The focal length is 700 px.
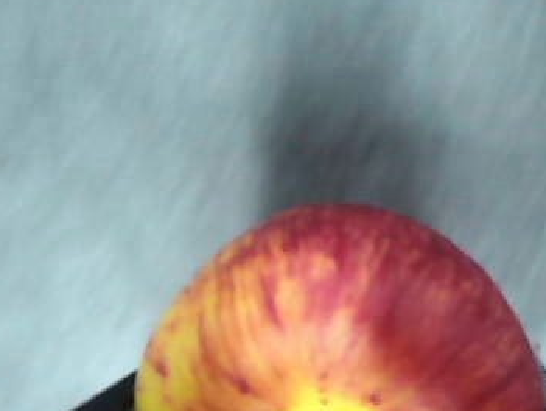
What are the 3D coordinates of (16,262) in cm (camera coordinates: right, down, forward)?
(-6.4, 1.4, 18.3)

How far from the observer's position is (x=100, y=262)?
179mm

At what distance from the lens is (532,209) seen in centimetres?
16.0

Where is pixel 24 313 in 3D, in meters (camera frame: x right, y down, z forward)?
(-0.062, 0.028, 0.183)

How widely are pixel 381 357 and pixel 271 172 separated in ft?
0.275

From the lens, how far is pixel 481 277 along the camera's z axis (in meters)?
0.105

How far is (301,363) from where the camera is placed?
0.094m

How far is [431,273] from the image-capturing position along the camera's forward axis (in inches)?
3.87

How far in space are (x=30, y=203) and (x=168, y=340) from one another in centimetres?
9.0

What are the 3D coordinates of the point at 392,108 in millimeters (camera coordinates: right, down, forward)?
(28, -23, 165)

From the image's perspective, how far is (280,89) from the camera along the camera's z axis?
16.9 centimetres

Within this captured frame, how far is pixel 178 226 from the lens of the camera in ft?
0.574

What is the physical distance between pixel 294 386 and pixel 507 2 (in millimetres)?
109

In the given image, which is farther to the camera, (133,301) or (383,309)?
(133,301)

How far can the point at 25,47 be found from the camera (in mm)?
179

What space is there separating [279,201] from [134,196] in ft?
0.117

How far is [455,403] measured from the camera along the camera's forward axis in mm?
93

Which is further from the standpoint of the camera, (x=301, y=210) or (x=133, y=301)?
(x=133, y=301)

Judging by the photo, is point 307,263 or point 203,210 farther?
point 203,210

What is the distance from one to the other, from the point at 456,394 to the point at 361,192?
7.9cm
